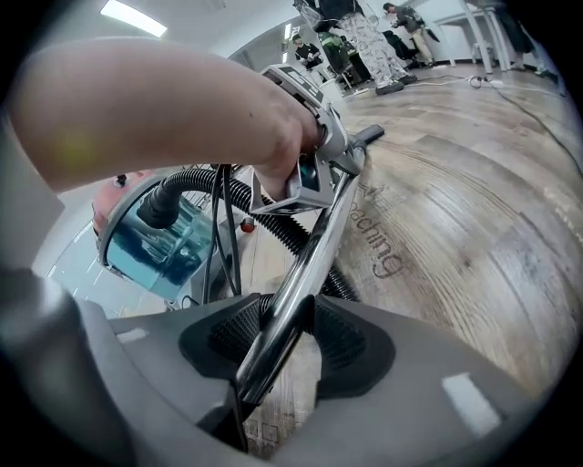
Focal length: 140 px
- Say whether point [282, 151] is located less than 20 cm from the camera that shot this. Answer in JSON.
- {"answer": true}
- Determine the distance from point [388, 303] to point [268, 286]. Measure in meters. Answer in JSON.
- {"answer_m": 0.222}
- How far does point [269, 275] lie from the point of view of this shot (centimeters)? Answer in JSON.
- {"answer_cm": 30.0}
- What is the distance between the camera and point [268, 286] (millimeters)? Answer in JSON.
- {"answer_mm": 279}
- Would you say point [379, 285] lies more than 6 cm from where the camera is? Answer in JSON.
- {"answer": true}
